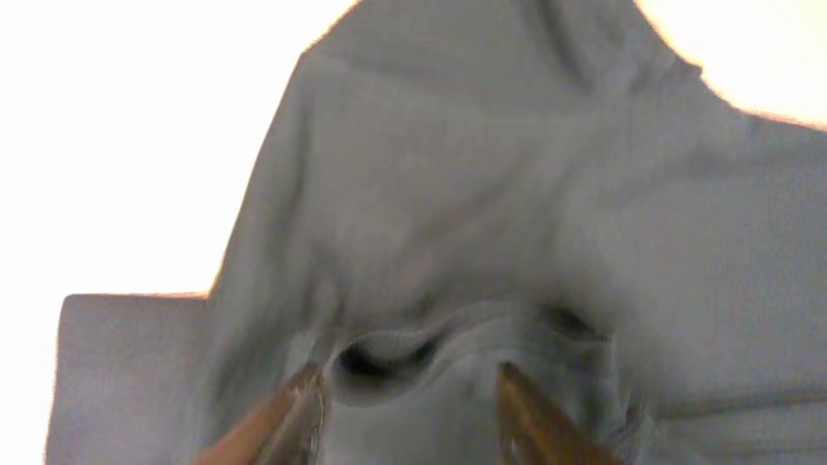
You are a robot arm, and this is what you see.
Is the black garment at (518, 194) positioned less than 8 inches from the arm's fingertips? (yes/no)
Yes

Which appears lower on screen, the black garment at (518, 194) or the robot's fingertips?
The robot's fingertips

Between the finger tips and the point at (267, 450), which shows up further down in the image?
The point at (267, 450)

